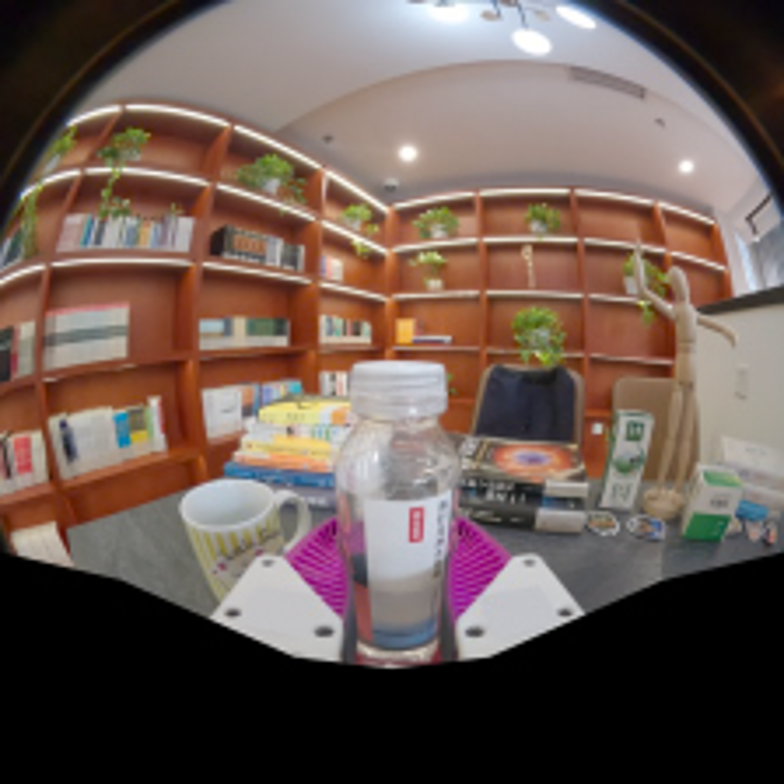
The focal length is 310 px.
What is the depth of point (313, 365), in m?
1.851
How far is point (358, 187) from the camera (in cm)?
199.1
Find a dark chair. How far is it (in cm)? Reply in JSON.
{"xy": [530, 404], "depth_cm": 89.1}
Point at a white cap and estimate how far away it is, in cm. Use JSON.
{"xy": [397, 383], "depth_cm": 10.8}
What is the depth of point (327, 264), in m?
1.931
